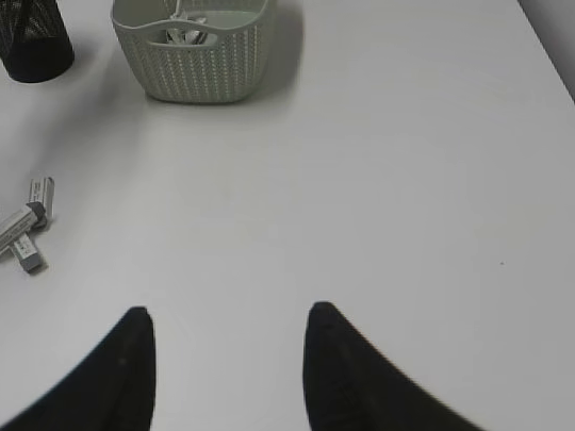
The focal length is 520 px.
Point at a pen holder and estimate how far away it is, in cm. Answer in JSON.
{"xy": [27, 29], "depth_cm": 54.4}
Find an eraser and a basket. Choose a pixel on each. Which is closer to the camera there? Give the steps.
Eraser: pixel (32, 213), depth ≈ 43.4 cm
Basket: pixel (220, 69), depth ≈ 49.0 cm
Compare the depths: 43.4 < 49.0
Answer: eraser
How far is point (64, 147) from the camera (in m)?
0.515
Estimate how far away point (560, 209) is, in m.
0.423
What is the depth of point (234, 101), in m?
0.537
